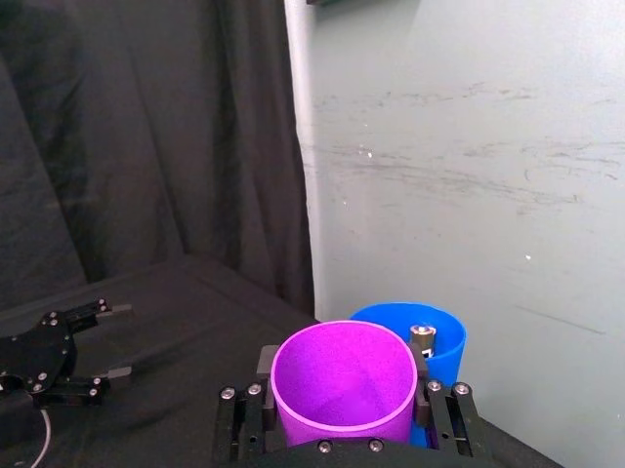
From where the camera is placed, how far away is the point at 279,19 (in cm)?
79.8

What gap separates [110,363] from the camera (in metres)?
0.50

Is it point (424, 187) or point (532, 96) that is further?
point (424, 187)

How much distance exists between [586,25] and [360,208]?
48.5 centimetres

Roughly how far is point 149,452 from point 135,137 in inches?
22.66

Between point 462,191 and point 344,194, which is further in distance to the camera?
point 344,194

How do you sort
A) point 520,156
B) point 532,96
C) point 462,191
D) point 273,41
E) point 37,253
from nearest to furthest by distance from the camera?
point 532,96 < point 520,156 < point 462,191 < point 37,253 < point 273,41

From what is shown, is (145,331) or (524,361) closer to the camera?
(145,331)

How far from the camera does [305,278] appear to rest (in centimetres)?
98.3

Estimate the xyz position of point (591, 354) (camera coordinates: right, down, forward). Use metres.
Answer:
(0.407, 0.175, 0.554)

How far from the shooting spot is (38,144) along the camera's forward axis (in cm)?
64.7

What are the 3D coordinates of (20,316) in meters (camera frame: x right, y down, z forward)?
(-0.499, 0.140, 0.652)

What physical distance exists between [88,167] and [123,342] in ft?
1.17

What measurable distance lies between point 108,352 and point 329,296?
0.60 m

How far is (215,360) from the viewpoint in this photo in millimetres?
492

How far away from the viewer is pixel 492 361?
69.0 cm

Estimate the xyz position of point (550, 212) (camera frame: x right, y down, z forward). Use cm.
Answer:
(33.9, -3.2, 54.2)

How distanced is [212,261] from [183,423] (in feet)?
1.46

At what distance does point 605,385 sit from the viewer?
0.55 metres

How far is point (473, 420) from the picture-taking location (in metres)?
0.12

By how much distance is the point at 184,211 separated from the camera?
0.83 m

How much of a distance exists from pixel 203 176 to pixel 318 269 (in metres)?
0.39

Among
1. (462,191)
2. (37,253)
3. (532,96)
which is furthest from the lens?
(37,253)
